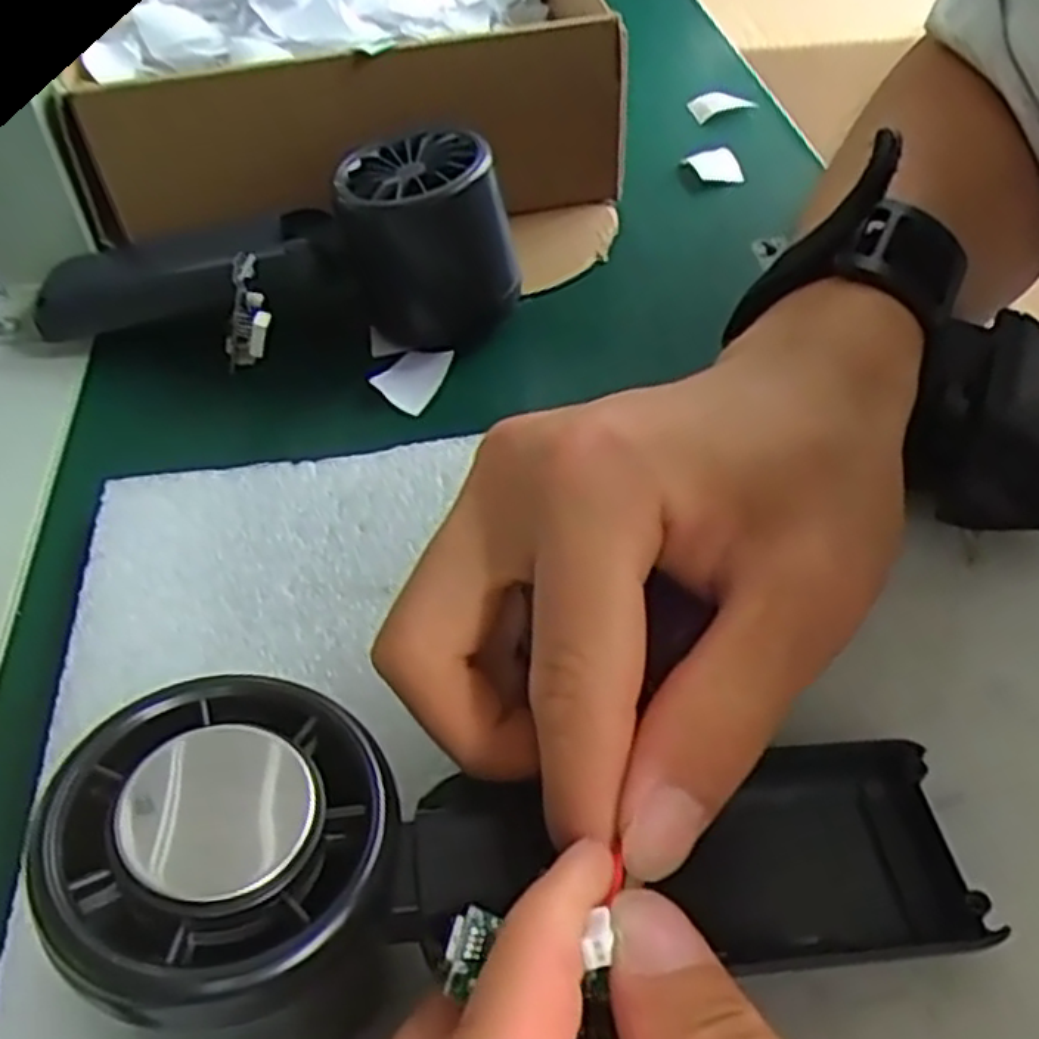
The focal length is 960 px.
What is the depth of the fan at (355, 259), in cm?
32.3
